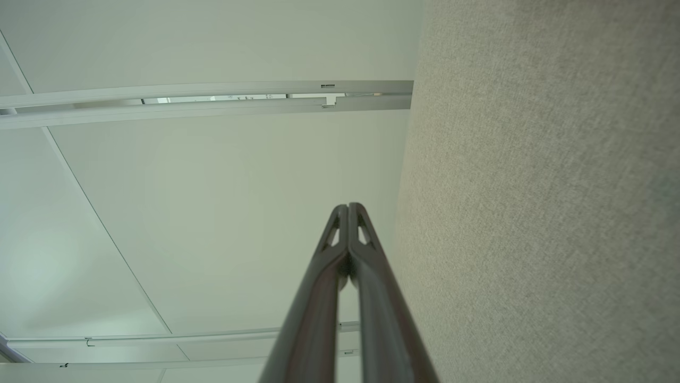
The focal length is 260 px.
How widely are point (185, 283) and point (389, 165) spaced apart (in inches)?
34.37

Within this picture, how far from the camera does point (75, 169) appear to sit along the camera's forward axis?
72.5cm

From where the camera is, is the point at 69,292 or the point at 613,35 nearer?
the point at 613,35

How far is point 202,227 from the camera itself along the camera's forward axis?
0.853 m

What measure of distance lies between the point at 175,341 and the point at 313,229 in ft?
2.911

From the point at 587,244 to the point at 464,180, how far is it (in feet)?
0.368

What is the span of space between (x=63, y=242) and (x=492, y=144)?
1.257m

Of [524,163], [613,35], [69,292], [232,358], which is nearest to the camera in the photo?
[613,35]

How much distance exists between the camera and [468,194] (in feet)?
0.733

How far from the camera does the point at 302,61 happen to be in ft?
2.092

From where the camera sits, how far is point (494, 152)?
0.620 ft

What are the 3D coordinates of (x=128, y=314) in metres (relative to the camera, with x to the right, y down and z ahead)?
(-0.881, 0.507, 1.047)

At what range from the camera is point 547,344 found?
15.2 cm

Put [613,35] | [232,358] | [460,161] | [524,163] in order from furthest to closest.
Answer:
1. [232,358]
2. [460,161]
3. [524,163]
4. [613,35]

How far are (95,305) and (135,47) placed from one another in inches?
40.73

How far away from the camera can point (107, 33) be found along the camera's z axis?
57.3 centimetres

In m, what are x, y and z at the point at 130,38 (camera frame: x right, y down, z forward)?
(-0.490, -0.357, 0.583)

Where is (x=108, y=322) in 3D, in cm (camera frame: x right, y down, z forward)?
(-99.7, 55.8, 107.1)

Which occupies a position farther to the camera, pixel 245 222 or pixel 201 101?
pixel 245 222

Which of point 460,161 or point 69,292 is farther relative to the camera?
point 69,292

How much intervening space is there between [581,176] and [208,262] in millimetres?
1035

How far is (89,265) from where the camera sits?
900mm

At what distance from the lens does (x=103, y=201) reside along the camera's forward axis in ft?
2.560
